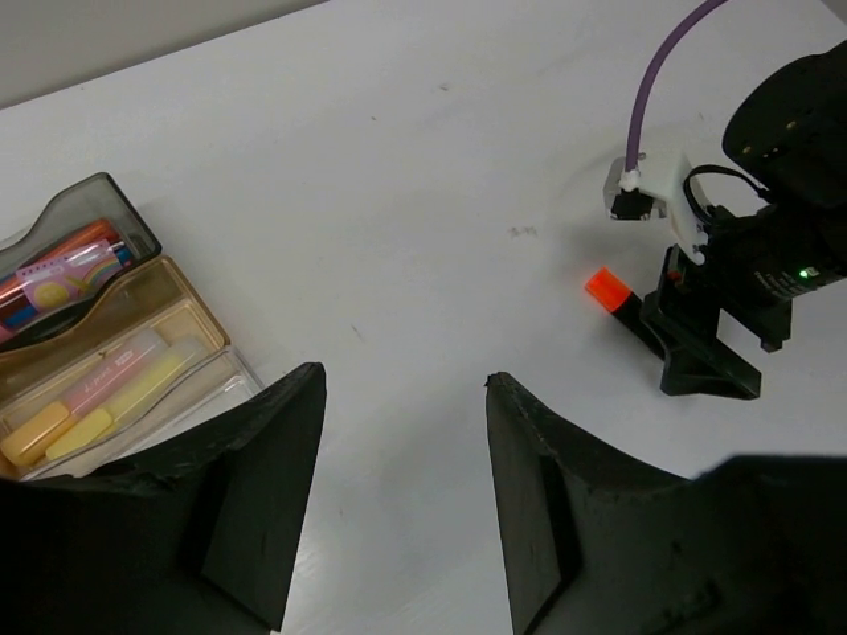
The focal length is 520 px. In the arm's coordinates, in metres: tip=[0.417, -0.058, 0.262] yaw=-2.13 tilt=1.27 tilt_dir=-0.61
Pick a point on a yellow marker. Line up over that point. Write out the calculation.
Yellow marker: pixel (24, 446)
Spot straight below the gripper: (366, 472)
Error right in the picture ≈ -0.220 m
Error up in the picture ≈ 0.008 m
Picture right, in the arm's axes = (cos(yaw), sin(yaw)) = (cos(-2.13), sin(-2.13)) = (-0.531, -0.848)
Picture up, in the arm's axes = (-sin(yaw), cos(yaw)) = (0.848, -0.531)
Move = error right × picture right + error up × picture up = -0.220 × (-0.531, -0.848) + 0.008 × (0.848, -0.531) = (0.124, 0.182) m
Target = tip + move = (0.417, -0.058) + (0.124, 0.182) = (0.541, 0.124) m
Length of the move = √(0.124² + 0.182²) = 0.220 m
Lined up to begin with (within 0.02 m)? 0.220 ≥ 0.02, so no
